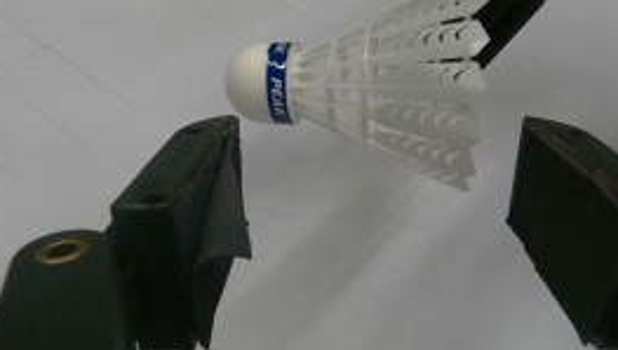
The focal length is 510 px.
> Is the spot at pixel (304, 22) more remote from the camera than the spot at pixel (426, 320)?
yes
> Depth-wise, which is further back, the spot at pixel (259, 311) or the spot at pixel (536, 144)?
The spot at pixel (259, 311) is deeper.
> What's the depth to the spot at pixel (539, 236)? (in centimetres)
9.5 centimetres or so.
> What is the depth value of the spot at pixel (598, 273)? (in centimetres)
Depth: 7.8 centimetres.
> From the spot at pixel (426, 320), how far is the spot at pixel (536, 144)? (in centimetres)
11.0 centimetres or so.
